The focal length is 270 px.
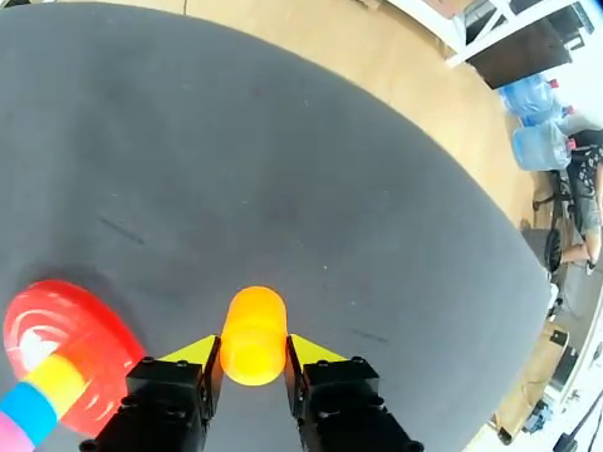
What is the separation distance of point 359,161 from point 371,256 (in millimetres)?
78

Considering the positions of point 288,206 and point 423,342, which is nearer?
point 288,206

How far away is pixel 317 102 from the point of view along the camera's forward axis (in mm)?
198

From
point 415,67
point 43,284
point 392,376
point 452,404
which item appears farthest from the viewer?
point 415,67

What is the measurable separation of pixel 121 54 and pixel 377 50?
44.50 inches

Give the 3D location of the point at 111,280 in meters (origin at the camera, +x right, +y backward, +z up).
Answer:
(-0.148, -0.167, -0.042)

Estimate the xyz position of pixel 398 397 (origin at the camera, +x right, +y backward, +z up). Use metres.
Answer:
(0.118, -0.239, -0.187)

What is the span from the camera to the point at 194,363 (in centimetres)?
8.7

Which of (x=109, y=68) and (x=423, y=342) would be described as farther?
(x=423, y=342)

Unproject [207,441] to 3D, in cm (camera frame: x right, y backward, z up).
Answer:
(-8.6, -19.2, -22.0)

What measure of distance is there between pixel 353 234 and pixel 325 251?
0.088 feet

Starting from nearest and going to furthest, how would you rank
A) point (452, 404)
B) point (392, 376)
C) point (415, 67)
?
point (392, 376), point (452, 404), point (415, 67)

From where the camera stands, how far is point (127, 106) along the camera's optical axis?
162mm

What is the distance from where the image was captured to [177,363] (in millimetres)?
84

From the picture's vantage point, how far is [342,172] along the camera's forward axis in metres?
0.205

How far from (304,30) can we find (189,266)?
1.110 metres

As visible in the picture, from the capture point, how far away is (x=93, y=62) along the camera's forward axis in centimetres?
14.8

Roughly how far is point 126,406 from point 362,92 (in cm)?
25.6

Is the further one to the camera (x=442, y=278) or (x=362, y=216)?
(x=442, y=278)

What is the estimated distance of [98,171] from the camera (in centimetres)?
16.0

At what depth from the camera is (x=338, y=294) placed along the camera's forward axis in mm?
211

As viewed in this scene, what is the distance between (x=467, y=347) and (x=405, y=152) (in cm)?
24.6

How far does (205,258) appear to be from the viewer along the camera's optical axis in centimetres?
18.5
